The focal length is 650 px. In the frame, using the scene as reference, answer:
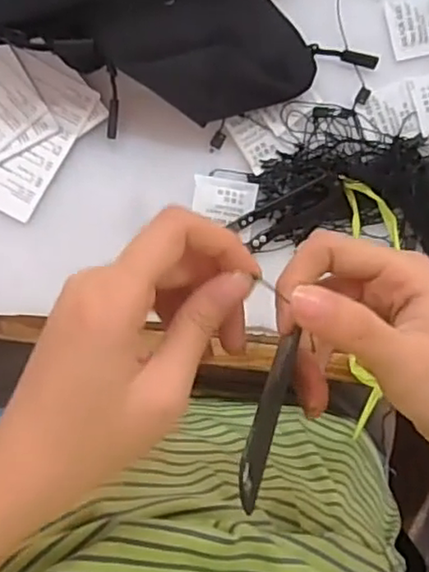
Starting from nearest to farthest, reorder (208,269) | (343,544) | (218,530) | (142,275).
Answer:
(142,275)
(208,269)
(218,530)
(343,544)

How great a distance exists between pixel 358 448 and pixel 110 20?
0.319m

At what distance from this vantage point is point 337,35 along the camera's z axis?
0.409m

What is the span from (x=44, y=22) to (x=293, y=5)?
15.5cm

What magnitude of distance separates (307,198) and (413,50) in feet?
0.406

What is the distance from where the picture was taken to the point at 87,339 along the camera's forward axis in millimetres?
234

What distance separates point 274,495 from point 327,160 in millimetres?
202

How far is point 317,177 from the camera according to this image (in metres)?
0.404

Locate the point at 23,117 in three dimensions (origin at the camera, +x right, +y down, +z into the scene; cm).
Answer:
(-11.2, -10.0, 38.9)

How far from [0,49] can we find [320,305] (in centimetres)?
26.9

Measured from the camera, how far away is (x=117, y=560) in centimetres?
31.1

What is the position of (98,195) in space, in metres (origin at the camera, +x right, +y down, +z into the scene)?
(-0.070, -0.055, 0.398)

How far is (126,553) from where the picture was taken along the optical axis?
314 mm

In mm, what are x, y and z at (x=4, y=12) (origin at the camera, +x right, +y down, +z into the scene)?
(-108, -142, 341)

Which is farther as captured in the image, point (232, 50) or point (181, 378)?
point (232, 50)

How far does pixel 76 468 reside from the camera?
9.77 inches

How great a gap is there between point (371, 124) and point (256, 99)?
7.8 centimetres

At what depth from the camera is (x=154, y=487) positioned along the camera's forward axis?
1.145ft

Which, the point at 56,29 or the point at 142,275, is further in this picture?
the point at 56,29

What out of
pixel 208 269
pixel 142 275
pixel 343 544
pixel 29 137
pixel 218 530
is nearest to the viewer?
pixel 142 275

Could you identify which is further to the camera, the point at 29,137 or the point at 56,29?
the point at 29,137

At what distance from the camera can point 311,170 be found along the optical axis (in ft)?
1.325

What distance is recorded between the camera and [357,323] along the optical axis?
0.788 ft
